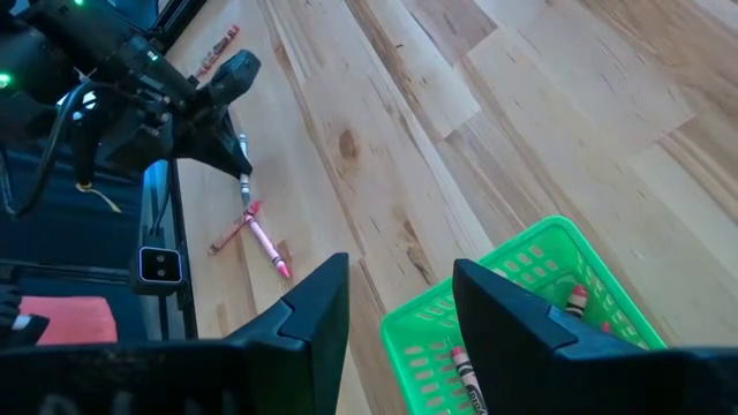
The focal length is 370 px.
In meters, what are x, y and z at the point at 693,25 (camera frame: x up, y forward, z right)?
(0.101, 0.206, 0.175)

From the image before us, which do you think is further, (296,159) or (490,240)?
(296,159)

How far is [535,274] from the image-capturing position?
205 mm

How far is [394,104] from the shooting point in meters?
0.32

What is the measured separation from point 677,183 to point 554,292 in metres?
0.08

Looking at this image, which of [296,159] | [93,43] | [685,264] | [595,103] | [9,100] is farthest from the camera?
[296,159]

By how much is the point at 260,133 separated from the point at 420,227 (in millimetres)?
240

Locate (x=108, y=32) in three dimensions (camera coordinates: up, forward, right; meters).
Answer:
(0.138, 0.291, -0.211)

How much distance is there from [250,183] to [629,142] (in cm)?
34.2

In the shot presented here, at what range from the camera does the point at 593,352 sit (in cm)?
5.8

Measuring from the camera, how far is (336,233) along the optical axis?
31.9 cm

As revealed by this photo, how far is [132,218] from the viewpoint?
231.9 cm

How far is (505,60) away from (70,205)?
2.60 metres

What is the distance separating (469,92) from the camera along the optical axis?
10.93 inches

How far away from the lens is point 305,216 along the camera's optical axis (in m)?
0.34

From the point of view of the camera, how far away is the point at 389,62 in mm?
332

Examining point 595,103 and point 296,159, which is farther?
point 296,159

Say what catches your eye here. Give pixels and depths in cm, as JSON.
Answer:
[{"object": "green perforated plastic bin", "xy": [554, 287], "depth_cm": 21.1}]
